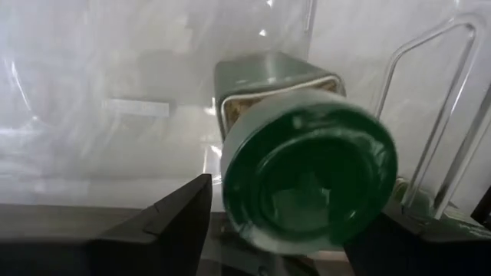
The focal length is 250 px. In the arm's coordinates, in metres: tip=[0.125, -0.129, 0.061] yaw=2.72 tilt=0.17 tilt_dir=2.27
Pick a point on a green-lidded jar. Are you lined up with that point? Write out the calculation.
Green-lidded jar: at (308, 180)
Where the gripper would land: (248, 130)
Gap right in the picture ≈ 0.000 m
Gap up in the picture ≈ 0.027 m, ignoring height (the point only appears below the landing spot because of the viewpoint)
Picture right, in the arm's axes = (cos(yaw), sin(yaw)) = (cos(2.72), sin(2.72)) = (-0.912, 0.409)
Picture up, in the arm's axes = (-sin(yaw), cos(yaw)) = (-0.409, -0.912)
Move = gap right × picture right + gap up × picture up = 0.000 × (-0.912, 0.409) + 0.027 × (-0.409, -0.912) = (-0.011, -0.025) m
New position = tip + move = (0.125, -0.129) + (-0.011, -0.025) = (0.114, -0.154) m
Length of the move = √((-0.011)² + (-0.025)²) = 0.027 m
Lined up (within 0.02 m)? 0.027 ≥ 0.02, so no
